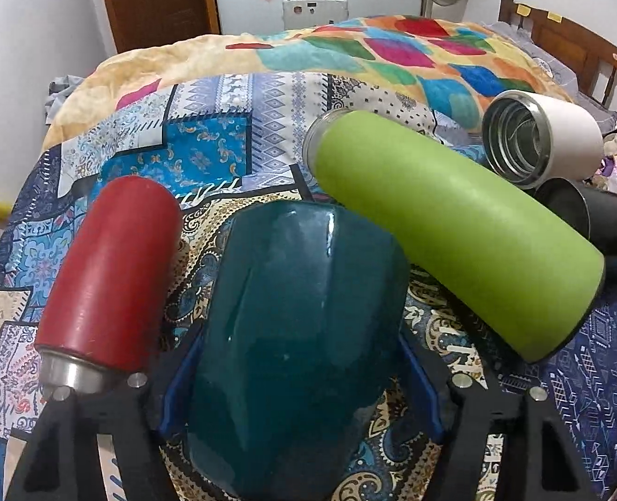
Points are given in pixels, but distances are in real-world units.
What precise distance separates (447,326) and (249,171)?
29.2cm

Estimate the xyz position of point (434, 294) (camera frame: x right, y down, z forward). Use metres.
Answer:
(0.065, 0.023, 0.136)

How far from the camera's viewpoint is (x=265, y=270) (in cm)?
7.5

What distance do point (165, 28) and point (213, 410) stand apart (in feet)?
8.831

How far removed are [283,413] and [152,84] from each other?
51.2cm

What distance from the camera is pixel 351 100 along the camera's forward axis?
38.1 cm

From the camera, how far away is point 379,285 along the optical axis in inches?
3.12

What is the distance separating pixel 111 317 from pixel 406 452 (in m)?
0.134

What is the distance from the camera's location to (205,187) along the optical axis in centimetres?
21.1

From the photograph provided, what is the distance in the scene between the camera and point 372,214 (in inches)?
5.74

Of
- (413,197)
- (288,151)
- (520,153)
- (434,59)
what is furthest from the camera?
(434,59)

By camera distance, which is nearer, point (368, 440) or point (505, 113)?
point (368, 440)

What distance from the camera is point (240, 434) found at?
64 millimetres

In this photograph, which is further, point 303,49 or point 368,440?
point 303,49

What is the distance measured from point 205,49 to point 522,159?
2.266ft

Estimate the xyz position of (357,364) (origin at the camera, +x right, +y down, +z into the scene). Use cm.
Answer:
(1.3, 3.1, 7.2)

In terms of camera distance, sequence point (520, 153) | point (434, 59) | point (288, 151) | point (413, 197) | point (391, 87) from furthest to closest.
point (434, 59) > point (391, 87) > point (288, 151) > point (520, 153) > point (413, 197)

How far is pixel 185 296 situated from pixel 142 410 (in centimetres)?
9.3

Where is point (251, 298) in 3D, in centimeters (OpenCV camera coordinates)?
(-1.5, 1.3, 7.4)

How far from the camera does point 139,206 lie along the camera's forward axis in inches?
5.02

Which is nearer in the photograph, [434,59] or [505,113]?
[505,113]

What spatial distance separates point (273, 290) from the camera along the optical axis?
2.89 inches

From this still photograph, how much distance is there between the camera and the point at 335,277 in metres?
0.074
